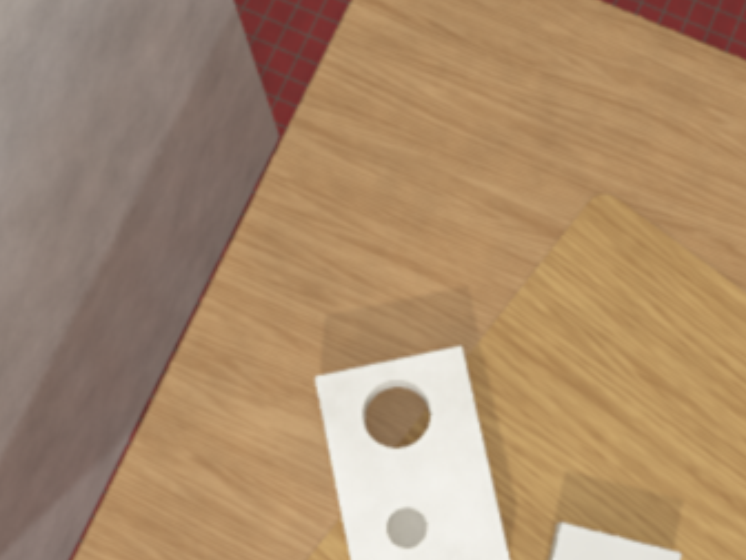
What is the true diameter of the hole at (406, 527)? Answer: 26 mm
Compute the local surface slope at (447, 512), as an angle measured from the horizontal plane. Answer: 0 deg
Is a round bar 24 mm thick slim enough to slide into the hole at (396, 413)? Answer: yes
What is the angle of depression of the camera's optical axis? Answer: 76 deg
